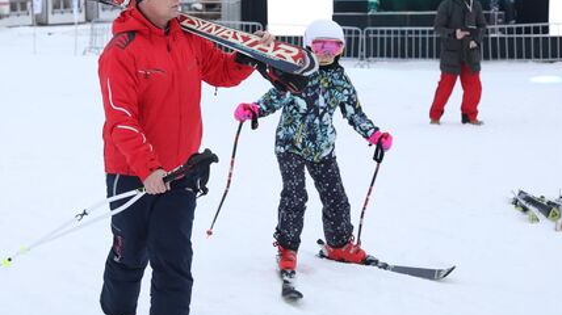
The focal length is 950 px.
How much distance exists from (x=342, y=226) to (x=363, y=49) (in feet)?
52.0

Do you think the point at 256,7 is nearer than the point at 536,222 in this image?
No

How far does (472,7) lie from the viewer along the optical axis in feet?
40.6

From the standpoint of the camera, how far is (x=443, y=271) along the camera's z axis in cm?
595

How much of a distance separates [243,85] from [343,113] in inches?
419

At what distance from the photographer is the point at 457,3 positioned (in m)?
12.3

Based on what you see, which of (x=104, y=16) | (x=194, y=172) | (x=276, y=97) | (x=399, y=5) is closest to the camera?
(x=194, y=172)

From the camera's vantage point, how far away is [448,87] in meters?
12.2

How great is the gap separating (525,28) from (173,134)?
59.5 feet

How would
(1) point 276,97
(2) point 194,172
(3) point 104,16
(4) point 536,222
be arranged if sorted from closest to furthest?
(2) point 194,172, (1) point 276,97, (4) point 536,222, (3) point 104,16

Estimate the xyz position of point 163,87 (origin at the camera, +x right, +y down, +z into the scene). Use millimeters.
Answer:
(-513, -307, 4126)

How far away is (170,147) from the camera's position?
4.24 metres

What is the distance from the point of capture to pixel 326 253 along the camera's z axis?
633 cm

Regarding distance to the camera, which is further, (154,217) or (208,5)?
(208,5)

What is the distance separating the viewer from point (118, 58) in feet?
13.3

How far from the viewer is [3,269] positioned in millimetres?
5921

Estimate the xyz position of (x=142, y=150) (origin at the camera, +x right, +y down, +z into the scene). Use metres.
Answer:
(-0.58, -0.03, 3.96)

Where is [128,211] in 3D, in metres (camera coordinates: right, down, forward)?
(-0.69, 0.25, 4.28)

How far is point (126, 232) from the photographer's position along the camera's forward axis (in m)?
4.33

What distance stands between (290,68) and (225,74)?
34 cm

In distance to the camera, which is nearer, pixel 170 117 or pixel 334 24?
pixel 170 117

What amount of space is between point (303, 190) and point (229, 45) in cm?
166

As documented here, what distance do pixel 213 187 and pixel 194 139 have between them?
4.36 meters
